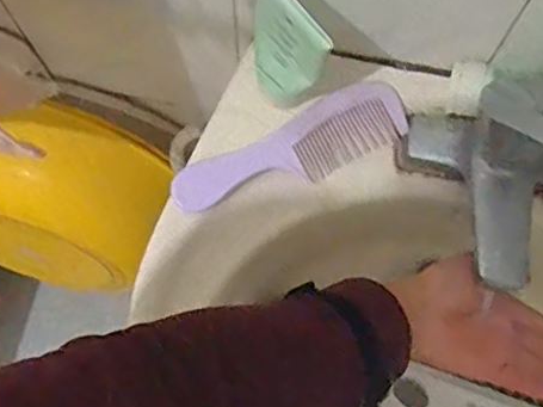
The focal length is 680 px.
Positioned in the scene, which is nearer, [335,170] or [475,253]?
[475,253]

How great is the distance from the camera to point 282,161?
1.705ft

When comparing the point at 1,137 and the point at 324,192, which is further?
the point at 324,192

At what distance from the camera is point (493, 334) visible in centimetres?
46.2

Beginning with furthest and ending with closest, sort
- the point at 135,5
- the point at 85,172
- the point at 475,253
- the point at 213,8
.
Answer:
the point at 85,172 → the point at 135,5 → the point at 213,8 → the point at 475,253

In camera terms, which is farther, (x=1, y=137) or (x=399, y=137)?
(x=399, y=137)

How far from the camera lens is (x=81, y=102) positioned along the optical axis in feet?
2.292

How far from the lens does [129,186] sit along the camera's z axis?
753mm

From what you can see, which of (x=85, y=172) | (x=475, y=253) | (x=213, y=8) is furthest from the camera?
(x=85, y=172)

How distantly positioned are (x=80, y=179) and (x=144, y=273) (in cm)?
27.5

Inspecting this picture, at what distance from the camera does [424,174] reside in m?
0.528

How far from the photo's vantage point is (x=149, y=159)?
0.747 metres

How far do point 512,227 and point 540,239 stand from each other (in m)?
0.132

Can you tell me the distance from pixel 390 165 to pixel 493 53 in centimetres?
11.2

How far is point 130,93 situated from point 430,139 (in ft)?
1.149

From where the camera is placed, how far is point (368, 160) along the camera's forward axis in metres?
0.528

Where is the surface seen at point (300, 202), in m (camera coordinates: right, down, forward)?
(0.022, -0.001, 0.524)

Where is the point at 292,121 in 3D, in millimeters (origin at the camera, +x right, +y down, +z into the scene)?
(17, -64, 522)

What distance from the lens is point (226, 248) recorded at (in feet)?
1.688

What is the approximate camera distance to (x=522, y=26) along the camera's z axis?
1.524 ft

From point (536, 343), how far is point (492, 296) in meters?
0.049

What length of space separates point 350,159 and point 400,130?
0.046m

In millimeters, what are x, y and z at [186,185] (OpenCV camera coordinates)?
(-63, -13, 507)
